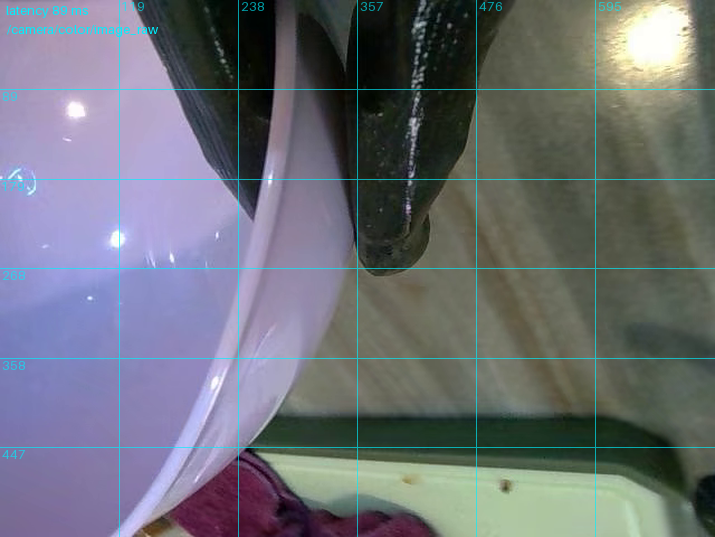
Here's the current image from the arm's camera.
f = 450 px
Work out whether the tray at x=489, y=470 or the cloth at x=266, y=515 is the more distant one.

The cloth

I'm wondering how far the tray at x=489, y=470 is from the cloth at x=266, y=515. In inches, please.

About 6.2 inches

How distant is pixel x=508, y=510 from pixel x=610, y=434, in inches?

About 2.7 inches

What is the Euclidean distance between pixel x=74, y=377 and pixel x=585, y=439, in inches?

About 8.2 inches

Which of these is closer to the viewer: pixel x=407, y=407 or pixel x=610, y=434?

Pixel x=610, y=434

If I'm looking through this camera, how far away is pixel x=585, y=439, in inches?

About 8.2 inches

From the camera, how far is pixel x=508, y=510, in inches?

About 9.5 inches

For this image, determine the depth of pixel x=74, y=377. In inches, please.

About 5.1 inches

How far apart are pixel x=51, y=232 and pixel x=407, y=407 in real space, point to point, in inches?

About 7.3 inches

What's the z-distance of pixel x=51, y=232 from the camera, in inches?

About 5.9 inches

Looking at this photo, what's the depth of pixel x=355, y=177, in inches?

About 2.6 inches

